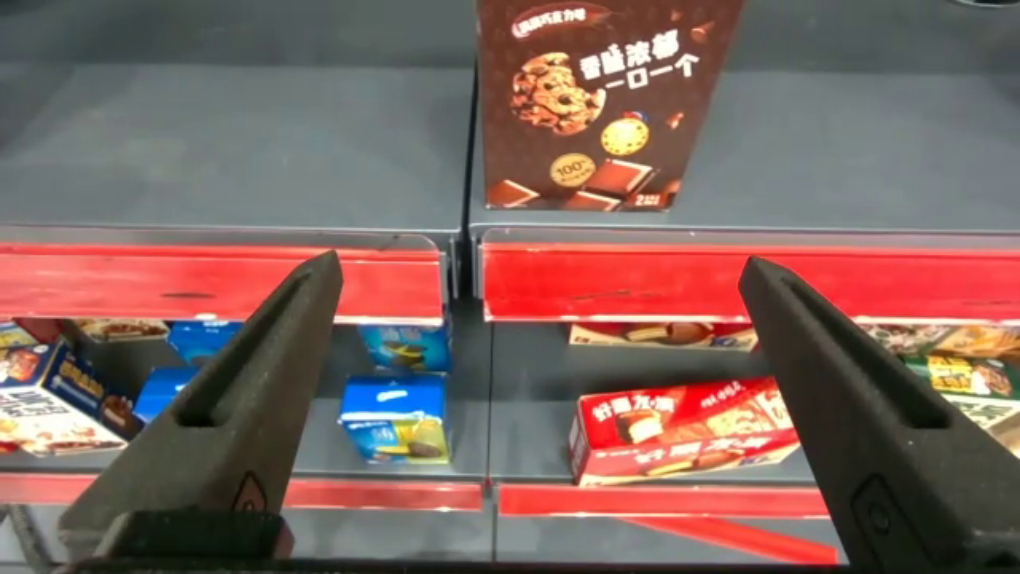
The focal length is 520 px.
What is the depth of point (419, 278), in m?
0.256
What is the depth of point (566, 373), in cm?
63.5
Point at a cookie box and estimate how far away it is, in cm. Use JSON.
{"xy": [66, 415], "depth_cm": 51.4}
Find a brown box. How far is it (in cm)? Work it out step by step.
Location: (600, 69)
Edges: (482, 106), (706, 106)
Size in pixels = 706 - 482 = 224 px
Real size ≈ 8.9 cm
Depth = focal length × real size / size in pixels = 520 × 8.9 / 224 = 20.7 cm
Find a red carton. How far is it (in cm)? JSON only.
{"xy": [657, 432], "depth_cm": 49.3}
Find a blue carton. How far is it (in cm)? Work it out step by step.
Location: (394, 405)
Edges: (340, 419), (443, 419)
Size in pixels = 443 - 340 = 103 px
Real size ≈ 9.6 cm
Depth = focal length × real size / size in pixels = 520 × 9.6 / 103 = 48.5 cm
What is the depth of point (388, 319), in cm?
26.5
